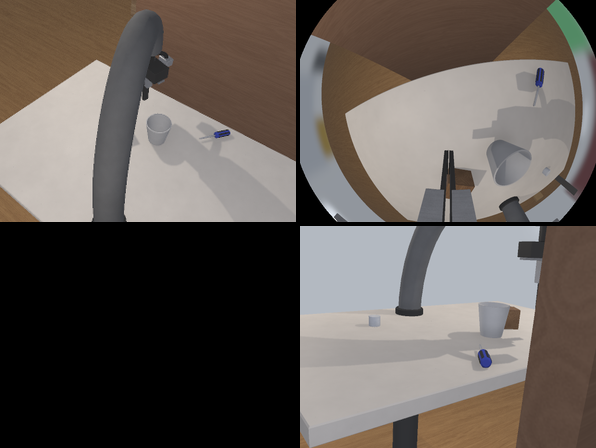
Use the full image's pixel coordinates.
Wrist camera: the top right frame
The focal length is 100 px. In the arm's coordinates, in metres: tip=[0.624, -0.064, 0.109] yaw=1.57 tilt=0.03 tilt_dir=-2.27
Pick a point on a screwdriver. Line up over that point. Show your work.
Screwdriver: at (538, 82)
Where the gripper would land: (449, 137)
Gap right in the image: about 0.227 m
Gap up in the image: about 0.135 m
Image right, in the arm's axes = (cos(yaw), sin(yaw)) = (cos(1.57), sin(1.57)) = (0.001, 1.000)
Image up, in the arm's axes = (-sin(yaw), cos(yaw)) = (-1.000, 0.001)
Move = gap right * image right + gap up * image up = 0.227 * (0.001, 1.000) + 0.135 * (-1.000, 0.001) = (-0.135, 0.227) m
Goal = tip + move = (0.624, -0.064) + (-0.135, 0.227) = (0.489, 0.163) m
Distance to move = sqrt((-0.135)^2 + 0.227^2) = 0.264 m
Lined up before moving (within 0.02 m)? 0.264 >= 0.02, so no
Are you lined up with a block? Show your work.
Block: at (461, 181)
Where the gripper would land: (449, 137)
Gap right in the image: about 0.026 m
Gap up in the image: about -0.086 m
Image right, in the arm's axes = (cos(yaw), sin(yaw)) = (cos(1.57), sin(1.57)) = (0.001, 1.000)
Image up, in the arm's axes = (-sin(yaw), cos(yaw)) = (-1.000, 0.001)
Move = gap right * image right + gap up * image up = 0.026 * (0.001, 1.000) + (-0.086) * (-1.000, 0.001) = (0.086, 0.026) m
Goal = tip + move = (0.624, -0.064) + (0.086, 0.026) = (0.710, -0.038) m
Distance to move = sqrt(0.086^2 + 0.026^2) = 0.090 m
Lined up (within 0.02 m)? 0.090 >= 0.02, so no
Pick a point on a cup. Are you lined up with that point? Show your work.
Cup: at (510, 165)
Where the gripper would land: (449, 137)
Gap right in the image: about 0.137 m
Gap up in the image: about -0.061 m
Image right, in the arm's axes = (cos(yaw), sin(yaw)) = (cos(1.57), sin(1.57)) = (0.001, 1.000)
Image up, in the arm's axes = (-sin(yaw), cos(yaw)) = (-1.000, 0.001)
Move = gap right * image right + gap up * image up = 0.137 * (0.001, 1.000) + (-0.061) * (-1.000, 0.001) = (0.061, 0.137) m
Goal = tip + move = (0.624, -0.064) + (0.061, 0.137) = (0.685, 0.073) m
Distance to move = sqrt(0.061^2 + 0.137^2) = 0.150 m
Lined up (within 0.02 m)? 0.150 >= 0.02, so no
